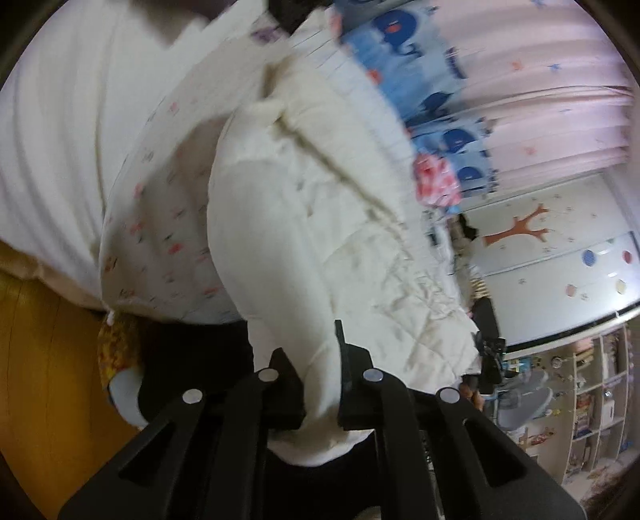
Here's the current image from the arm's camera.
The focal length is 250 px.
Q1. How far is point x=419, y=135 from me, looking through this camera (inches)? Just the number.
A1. 43.4

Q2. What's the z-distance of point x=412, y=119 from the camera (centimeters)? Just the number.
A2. 115.7

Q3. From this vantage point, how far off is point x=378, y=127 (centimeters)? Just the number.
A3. 83.0

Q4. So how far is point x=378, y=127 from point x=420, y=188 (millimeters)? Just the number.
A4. 382

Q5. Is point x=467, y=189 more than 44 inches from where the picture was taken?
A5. Yes.

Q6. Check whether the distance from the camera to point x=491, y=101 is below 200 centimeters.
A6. Yes.

